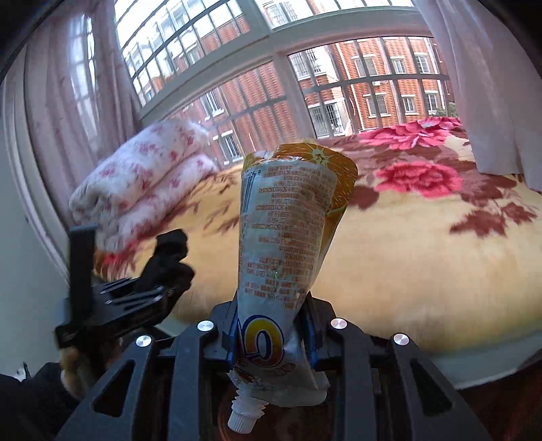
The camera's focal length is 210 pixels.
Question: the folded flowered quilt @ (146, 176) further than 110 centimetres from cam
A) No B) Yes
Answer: A

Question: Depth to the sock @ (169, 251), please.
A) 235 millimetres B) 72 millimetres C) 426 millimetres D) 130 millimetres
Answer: A

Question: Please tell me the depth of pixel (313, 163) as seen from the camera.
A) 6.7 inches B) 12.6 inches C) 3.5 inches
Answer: C

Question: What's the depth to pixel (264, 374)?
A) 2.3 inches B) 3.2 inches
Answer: B

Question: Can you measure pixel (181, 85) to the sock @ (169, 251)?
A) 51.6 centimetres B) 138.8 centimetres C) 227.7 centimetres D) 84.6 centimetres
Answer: D

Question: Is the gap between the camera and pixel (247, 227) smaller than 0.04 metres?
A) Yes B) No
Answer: B

